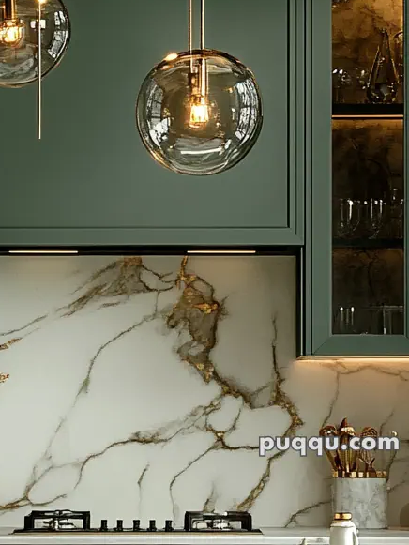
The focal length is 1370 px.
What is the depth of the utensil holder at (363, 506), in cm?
471.9
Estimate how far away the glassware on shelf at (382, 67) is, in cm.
455.1
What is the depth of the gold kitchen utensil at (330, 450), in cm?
480.5
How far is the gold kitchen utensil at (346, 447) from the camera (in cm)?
479.7
